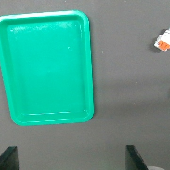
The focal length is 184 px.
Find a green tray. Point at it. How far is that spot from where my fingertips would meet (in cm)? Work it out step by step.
Where the fingertips would meet: pixel (72, 157), depth ≈ 16.4 cm
Green tray: pixel (44, 68), depth ≈ 56.1 cm
Forward = object depth - fingertip depth = 56.1 - 16.4 = 39.7 cm
Right of the fingertips ≈ -10.9 cm
Down from the fingertips ≈ -12.6 cm
Total distance = sqrt(forward^2 + right^2 + down^2) = sqrt(39.7^2 + (-10.9)^2 + (-12.6)^2) = 43.1 cm
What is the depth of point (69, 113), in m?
0.600
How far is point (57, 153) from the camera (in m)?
0.648
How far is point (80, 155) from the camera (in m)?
0.650
